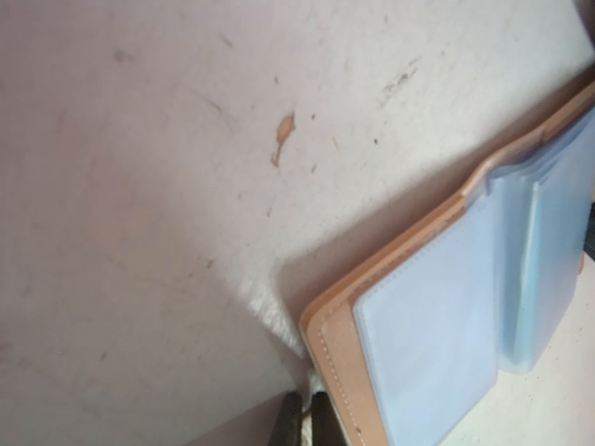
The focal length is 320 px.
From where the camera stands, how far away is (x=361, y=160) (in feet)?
0.262

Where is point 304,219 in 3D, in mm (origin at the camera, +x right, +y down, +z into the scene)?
(2, -1, 78)

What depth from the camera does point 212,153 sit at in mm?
63

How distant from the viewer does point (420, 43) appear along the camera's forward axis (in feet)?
0.255

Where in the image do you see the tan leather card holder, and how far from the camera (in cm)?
(343, 365), 8.7 cm

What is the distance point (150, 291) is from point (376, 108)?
6.3 centimetres

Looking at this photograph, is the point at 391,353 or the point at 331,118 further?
the point at 391,353

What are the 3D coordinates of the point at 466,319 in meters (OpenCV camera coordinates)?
(0.059, 0.031, 0.110)

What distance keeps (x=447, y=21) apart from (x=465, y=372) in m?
0.113

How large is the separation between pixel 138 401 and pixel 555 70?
155 millimetres

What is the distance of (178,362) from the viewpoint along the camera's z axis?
2.87 inches

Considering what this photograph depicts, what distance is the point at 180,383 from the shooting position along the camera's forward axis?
75mm

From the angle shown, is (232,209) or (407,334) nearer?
(232,209)

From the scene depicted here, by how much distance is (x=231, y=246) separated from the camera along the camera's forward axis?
71mm

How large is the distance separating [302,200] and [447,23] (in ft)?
0.181

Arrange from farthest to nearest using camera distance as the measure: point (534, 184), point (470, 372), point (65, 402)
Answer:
point (470, 372)
point (534, 184)
point (65, 402)

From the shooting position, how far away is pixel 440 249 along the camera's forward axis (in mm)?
90

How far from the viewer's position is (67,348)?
6.1 cm
